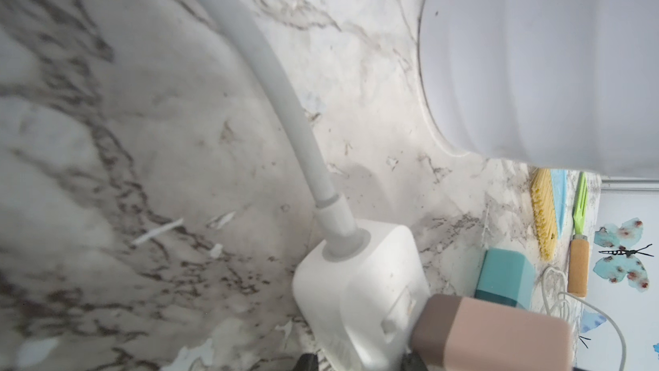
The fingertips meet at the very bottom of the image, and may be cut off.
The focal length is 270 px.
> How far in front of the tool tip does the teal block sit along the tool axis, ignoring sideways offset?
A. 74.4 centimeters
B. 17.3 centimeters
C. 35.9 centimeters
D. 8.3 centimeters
D
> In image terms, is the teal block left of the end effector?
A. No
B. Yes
A
